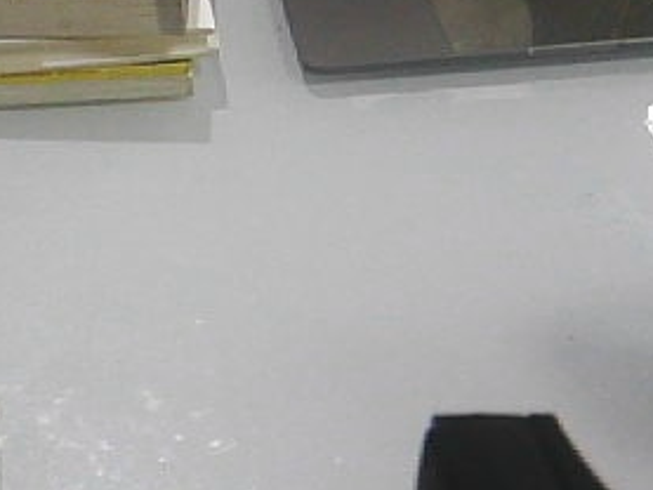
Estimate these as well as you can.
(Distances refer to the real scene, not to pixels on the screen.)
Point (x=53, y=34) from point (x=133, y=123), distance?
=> Best guess: 6.2 cm.
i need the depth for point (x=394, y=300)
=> Its depth is about 51.7 cm.
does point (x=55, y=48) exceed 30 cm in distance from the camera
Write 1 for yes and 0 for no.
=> 1
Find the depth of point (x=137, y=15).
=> Estimated at 58.3 cm.
